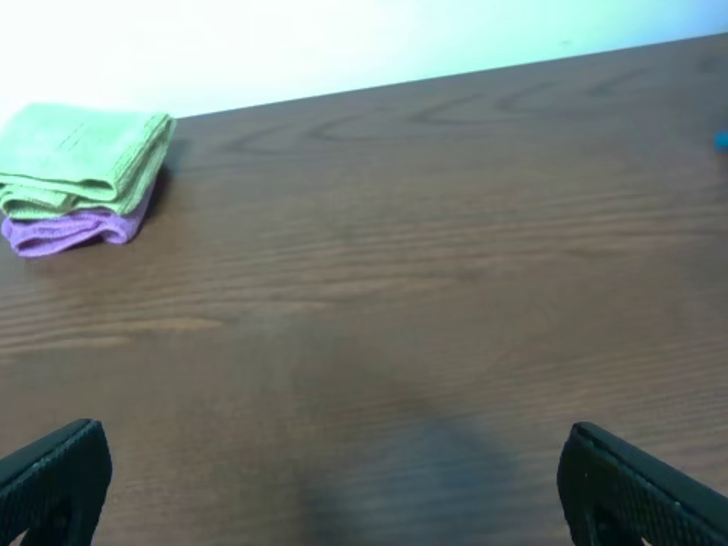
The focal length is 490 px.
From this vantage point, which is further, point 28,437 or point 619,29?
point 619,29

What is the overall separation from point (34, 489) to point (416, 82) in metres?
0.608

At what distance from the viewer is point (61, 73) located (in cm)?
54.1

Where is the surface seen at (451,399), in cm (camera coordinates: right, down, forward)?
(4.7, 6.9, 27.1)

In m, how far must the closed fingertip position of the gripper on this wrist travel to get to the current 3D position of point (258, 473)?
0.169

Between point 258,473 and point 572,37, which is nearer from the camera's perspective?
point 258,473

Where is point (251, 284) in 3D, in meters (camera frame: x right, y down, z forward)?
(-0.082, 0.008, 0.349)

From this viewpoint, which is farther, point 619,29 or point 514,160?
point 619,29

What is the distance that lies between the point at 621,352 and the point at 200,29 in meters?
0.528

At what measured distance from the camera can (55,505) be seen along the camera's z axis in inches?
2.98

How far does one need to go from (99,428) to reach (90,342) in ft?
0.854

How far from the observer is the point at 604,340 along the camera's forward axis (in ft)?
0.968

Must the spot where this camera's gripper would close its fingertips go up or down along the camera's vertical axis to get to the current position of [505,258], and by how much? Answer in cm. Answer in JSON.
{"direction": "up", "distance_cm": 4.4}

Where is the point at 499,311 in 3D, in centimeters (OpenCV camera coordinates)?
(8.5, 2.4, 31.7)

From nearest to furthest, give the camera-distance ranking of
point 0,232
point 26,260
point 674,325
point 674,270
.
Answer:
point 674,325, point 674,270, point 26,260, point 0,232

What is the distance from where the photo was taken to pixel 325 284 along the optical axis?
1.132 feet

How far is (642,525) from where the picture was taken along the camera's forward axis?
0.074 meters

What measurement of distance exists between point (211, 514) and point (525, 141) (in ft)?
1.350

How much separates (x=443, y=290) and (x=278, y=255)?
12.6cm

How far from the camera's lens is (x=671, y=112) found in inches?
19.67

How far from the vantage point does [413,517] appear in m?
0.225

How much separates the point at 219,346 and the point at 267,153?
25.2 cm

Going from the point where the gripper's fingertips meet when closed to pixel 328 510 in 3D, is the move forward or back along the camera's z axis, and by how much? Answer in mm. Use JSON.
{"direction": "forward", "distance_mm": 134}

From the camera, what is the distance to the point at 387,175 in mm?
449

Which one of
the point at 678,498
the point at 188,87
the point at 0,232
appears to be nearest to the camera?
the point at 678,498

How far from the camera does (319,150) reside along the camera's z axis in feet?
1.608

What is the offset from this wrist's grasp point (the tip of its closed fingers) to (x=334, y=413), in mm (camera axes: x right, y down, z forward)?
(-9, 42, 172)
